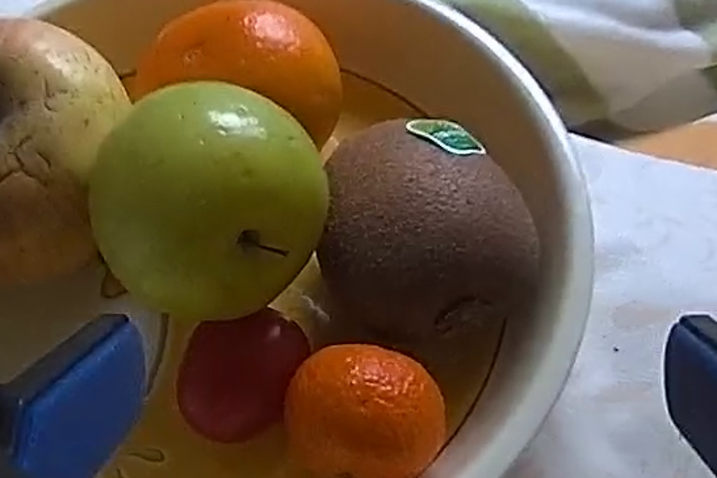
Input: Report the vector from the camera to the tangerine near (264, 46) as three numbers in inches, with axes x right, y down, z forward.
Output: (-1.3, -0.5, 9.8)
Input: How many inches is the green apple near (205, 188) from the camera along each axis? The axes are x right, y down, z forward; give signed x, y, z.
Output: (-1.5, 0.7, 7.8)
